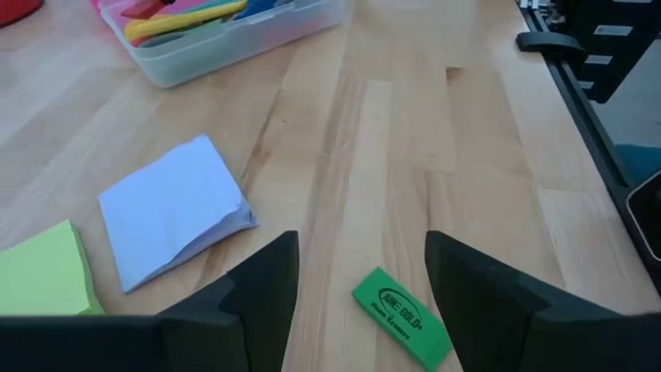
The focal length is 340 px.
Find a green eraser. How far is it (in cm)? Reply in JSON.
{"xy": [402, 316], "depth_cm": 15.4}
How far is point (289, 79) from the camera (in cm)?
29.1
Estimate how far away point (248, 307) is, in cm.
6.3
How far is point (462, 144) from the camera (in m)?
0.23
